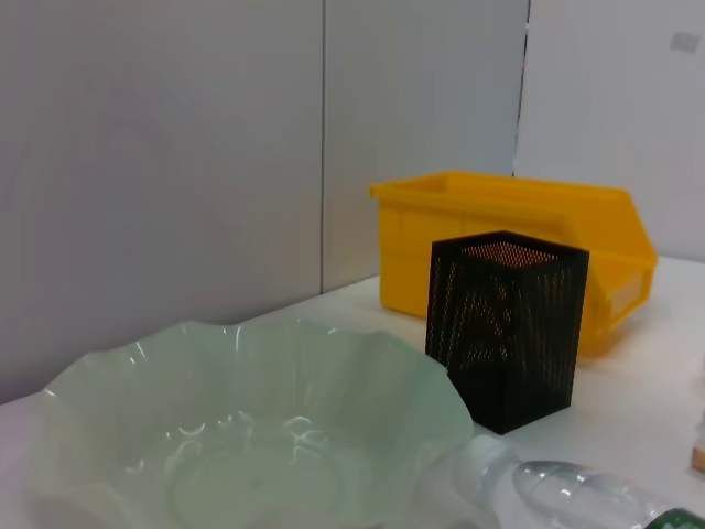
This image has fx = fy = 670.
distance camera to pixel (x=470, y=117)	847 mm
depth of pixel (x=162, y=49)	489 mm
3D dist pixel (x=528, y=172) to pixel (x=470, y=117)	164 mm
pixel (x=267, y=465) distance from viewpoint	380 mm
